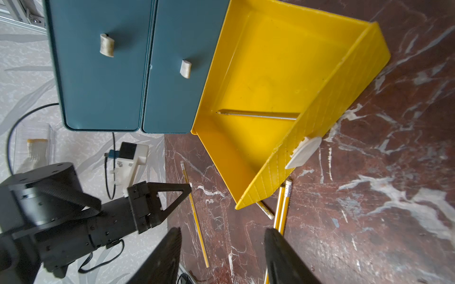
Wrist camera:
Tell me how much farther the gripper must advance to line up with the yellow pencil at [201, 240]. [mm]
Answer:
190 mm
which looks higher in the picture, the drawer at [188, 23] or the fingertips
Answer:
the drawer at [188, 23]
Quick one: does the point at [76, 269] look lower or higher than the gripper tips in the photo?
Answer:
lower
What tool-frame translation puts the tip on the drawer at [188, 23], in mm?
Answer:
left 37 mm, up 118 mm, forward 142 mm
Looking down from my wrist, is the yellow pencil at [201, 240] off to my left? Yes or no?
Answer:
yes
